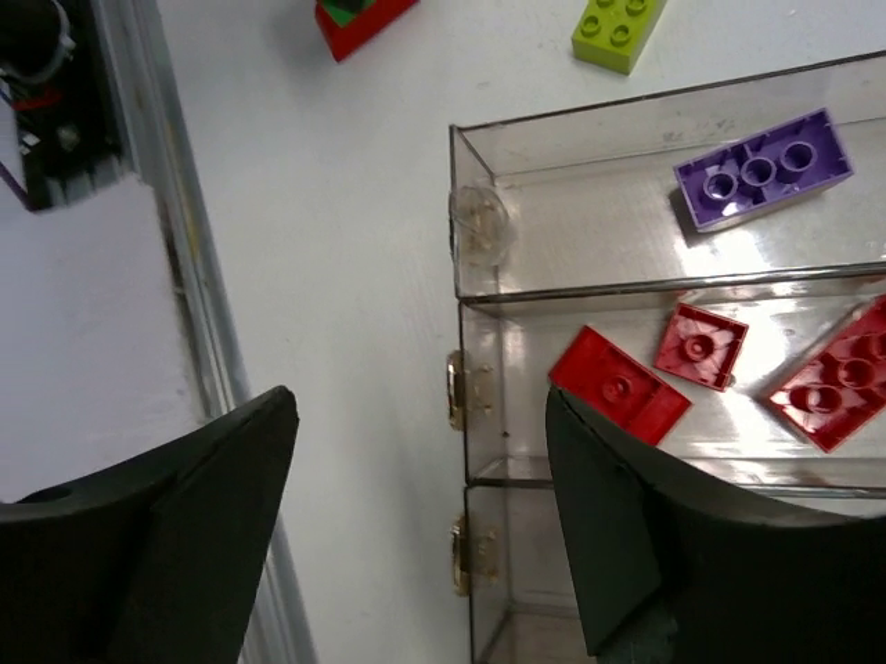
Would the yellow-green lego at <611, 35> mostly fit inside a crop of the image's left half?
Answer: no
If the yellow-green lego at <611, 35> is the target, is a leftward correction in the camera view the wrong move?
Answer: yes
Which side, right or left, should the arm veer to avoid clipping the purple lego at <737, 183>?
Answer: left
